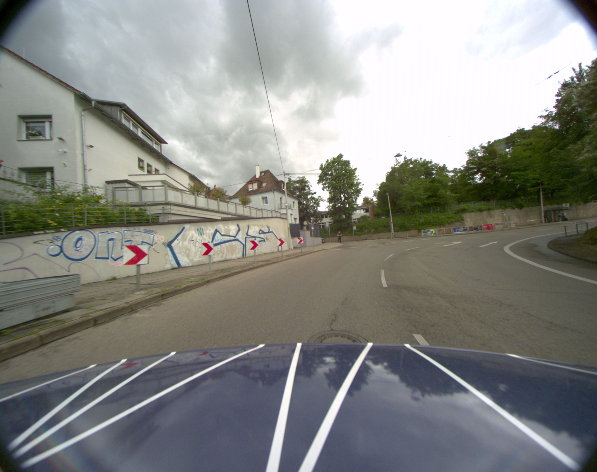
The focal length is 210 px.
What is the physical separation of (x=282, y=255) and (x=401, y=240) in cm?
1557

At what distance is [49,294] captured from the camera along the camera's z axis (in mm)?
3608

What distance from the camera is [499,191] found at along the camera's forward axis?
130 feet

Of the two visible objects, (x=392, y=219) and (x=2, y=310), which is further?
(x=392, y=219)

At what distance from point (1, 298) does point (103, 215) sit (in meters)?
6.82

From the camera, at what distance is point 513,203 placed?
39.3m

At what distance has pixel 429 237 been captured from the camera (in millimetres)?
26241

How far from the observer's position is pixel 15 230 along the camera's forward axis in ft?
20.5

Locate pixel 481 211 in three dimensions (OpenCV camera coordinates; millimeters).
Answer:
(31626, -4606, 36396)

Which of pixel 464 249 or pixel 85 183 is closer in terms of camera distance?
pixel 85 183

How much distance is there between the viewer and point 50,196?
8954mm

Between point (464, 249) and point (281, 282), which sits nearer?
point (281, 282)

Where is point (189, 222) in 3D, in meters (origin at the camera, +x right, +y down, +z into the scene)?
(-6.50, -0.92, 12.42)

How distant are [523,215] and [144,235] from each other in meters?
57.6

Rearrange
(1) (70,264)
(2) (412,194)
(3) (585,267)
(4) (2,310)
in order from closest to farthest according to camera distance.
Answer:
(4) (2,310), (1) (70,264), (3) (585,267), (2) (412,194)

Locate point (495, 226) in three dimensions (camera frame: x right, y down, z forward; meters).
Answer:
(29.33, -1.75, 31.38)

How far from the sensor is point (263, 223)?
18.8 metres

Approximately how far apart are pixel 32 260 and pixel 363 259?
12687mm

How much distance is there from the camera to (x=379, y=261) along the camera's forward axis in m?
10.7

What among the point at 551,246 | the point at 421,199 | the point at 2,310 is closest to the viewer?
the point at 2,310

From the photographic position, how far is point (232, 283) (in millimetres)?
7395

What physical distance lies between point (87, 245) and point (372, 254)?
45.0ft

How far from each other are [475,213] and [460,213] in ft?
8.69
